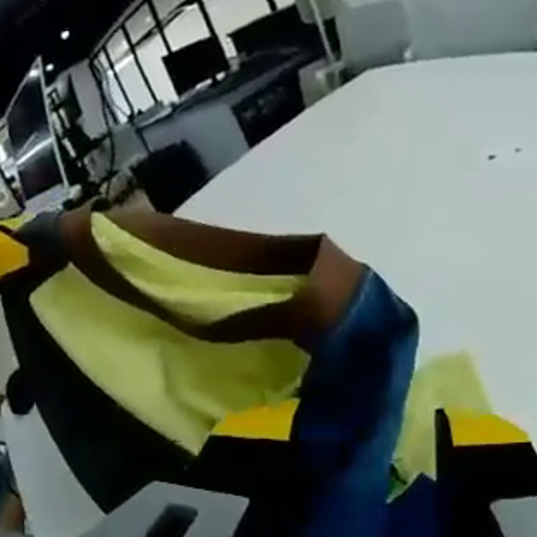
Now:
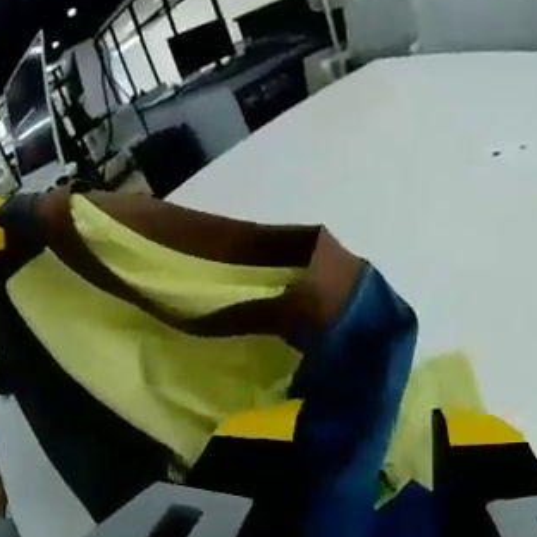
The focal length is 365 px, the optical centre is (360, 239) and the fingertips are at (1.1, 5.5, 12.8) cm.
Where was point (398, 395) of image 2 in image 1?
[403, 394]
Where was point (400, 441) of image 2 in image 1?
[406, 439]
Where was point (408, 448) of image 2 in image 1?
[416, 445]
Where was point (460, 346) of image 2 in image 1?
[463, 347]
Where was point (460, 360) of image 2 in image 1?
[463, 361]
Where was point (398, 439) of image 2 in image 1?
[404, 437]
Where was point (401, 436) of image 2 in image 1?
[408, 434]
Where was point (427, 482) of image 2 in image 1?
[433, 480]
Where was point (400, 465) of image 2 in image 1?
[409, 460]
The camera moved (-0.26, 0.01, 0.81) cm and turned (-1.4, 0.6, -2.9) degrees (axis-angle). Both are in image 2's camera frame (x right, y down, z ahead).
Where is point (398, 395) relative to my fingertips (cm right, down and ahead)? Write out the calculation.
Same point in image 1: (403, 394)
Lens distortion: too large to triangulate
Estimated depth: about 12.7 cm
Right of the camera: about 1.4 cm
Down from the camera: about 5.8 cm
From the fingertips = (right, down, depth) - fingertips = (1.4, 5.8, 12.7) - (1.1, 5.5, 12.8) = (0.3, 0.3, -0.1) cm
Between the fingers? yes
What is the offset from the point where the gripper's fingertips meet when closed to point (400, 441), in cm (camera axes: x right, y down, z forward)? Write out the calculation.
Same point in image 1: (406, 439)
Lens distortion: too large to triangulate
Estimated depth: about 16.3 cm
Right of the camera: about 2.0 cm
Down from the camera: about 10.2 cm
From the fingertips = (right, down, depth) - fingertips = (2.0, 10.2, 16.3) - (1.1, 5.5, 12.8) = (0.9, 4.7, 3.5) cm
Between the fingers? no
